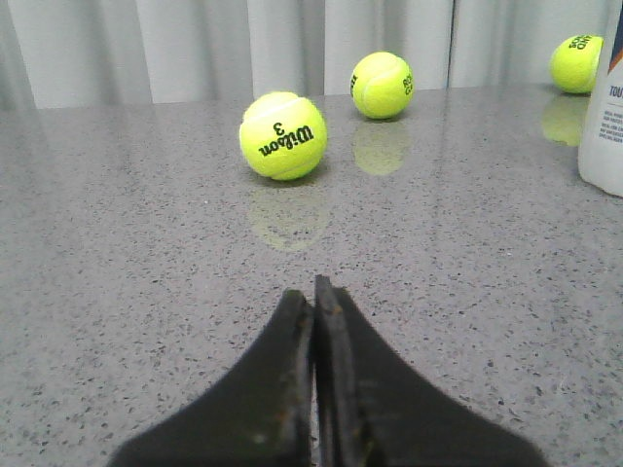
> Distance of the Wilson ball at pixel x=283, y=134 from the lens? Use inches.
13.3 inches
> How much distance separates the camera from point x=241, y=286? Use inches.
9.9 inches
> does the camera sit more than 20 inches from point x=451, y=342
no
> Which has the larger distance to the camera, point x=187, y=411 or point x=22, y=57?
point x=22, y=57
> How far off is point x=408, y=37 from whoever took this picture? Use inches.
24.0 inches
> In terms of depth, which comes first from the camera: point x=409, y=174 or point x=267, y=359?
point x=267, y=359
